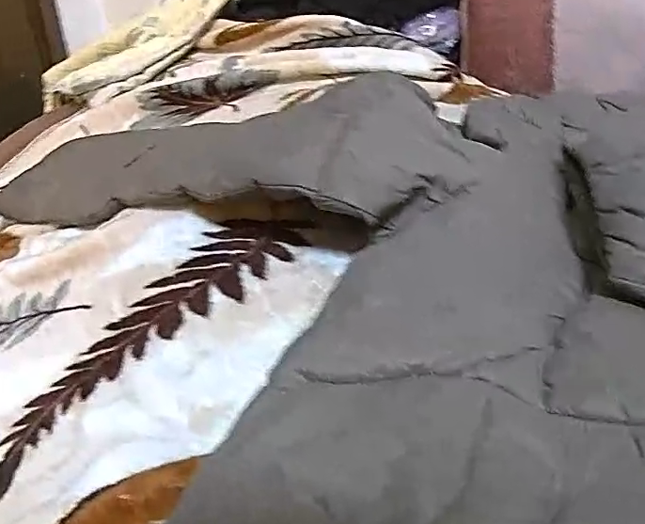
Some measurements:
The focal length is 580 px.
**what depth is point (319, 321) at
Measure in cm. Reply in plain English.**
23.0 centimeters or so.

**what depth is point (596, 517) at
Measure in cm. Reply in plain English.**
13.5 centimeters or so.

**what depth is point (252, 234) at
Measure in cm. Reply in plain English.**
34.4 centimeters or so.

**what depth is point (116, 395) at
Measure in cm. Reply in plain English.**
25.0 centimeters or so.

